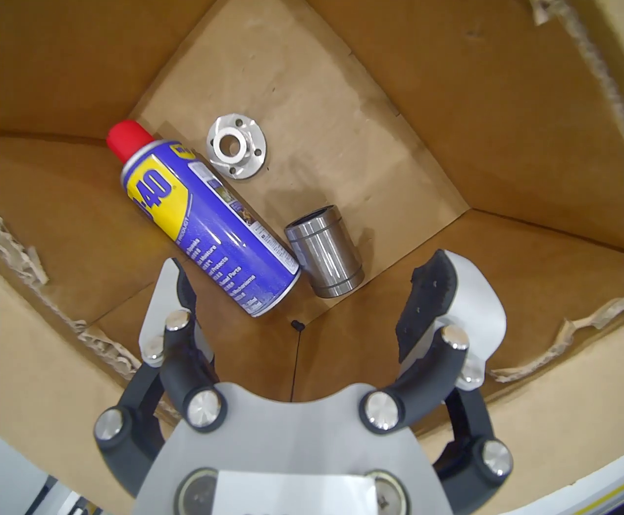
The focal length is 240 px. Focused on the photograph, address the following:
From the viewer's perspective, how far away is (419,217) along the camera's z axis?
227mm

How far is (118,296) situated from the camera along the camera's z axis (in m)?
0.138

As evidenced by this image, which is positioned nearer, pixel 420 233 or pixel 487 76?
pixel 487 76

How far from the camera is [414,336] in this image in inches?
3.43

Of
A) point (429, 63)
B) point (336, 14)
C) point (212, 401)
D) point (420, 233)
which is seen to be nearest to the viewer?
point (212, 401)

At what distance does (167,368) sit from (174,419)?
81 millimetres

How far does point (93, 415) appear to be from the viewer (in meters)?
0.117

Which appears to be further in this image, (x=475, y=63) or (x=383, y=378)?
(x=383, y=378)

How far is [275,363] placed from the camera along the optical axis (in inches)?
8.37

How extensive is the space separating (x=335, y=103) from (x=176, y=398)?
22.6cm

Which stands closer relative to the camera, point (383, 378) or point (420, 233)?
point (383, 378)

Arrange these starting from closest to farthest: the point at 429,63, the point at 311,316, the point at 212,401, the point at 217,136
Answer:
the point at 212,401, the point at 429,63, the point at 217,136, the point at 311,316

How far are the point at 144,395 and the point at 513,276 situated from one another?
189 millimetres

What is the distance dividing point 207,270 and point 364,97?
0.657 feet

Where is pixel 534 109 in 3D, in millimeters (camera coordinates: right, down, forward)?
(91, -60, 87)

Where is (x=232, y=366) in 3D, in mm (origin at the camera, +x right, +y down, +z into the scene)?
(-61, 83, 175)

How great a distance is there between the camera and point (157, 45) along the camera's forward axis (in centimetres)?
16.8

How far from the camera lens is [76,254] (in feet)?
0.430

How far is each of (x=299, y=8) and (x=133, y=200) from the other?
0.209 m

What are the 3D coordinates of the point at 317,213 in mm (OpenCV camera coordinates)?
(3, -38, 207)

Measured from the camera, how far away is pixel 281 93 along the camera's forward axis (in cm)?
19.6

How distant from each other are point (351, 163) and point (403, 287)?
122mm

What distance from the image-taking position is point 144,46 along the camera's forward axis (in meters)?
0.161
